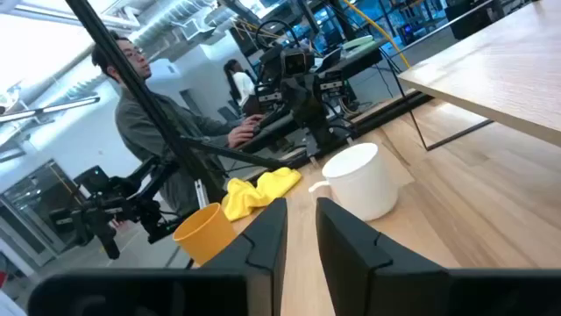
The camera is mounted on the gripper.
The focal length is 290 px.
In the gripper's forward direction, the gap from the tips to the yellow-orange cup at (203, 235) measures 246 mm.
The up/down move of the end effector in its own frame that lines it up with the yellow-orange cup at (203, 235) is 188 mm down.
From the fingertips, the distance to the white mug at (359, 181) comes to 294 mm.
To line the gripper up with the yellow-orange cup at (203, 235), it needs to move 118 mm to the left.
